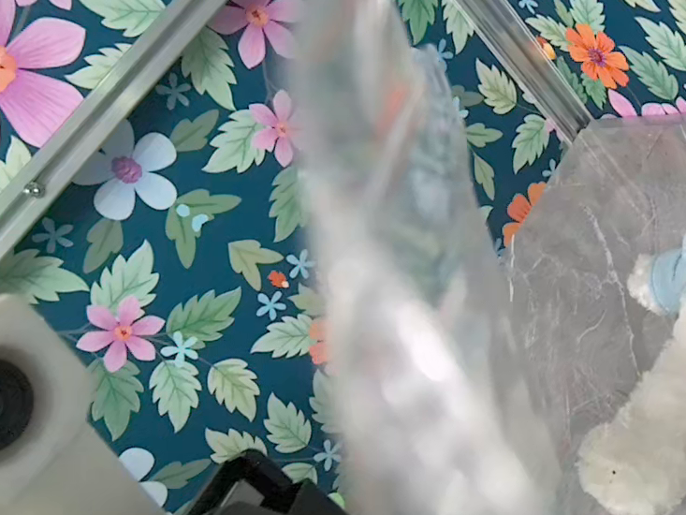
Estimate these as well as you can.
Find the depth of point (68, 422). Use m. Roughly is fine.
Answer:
0.14
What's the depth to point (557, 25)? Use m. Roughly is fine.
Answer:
0.69
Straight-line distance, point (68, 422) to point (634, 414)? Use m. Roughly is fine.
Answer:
0.31
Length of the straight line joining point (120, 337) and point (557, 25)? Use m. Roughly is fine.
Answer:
0.55
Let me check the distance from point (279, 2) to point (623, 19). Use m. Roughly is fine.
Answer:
0.35
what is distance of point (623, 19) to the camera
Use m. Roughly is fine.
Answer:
0.60
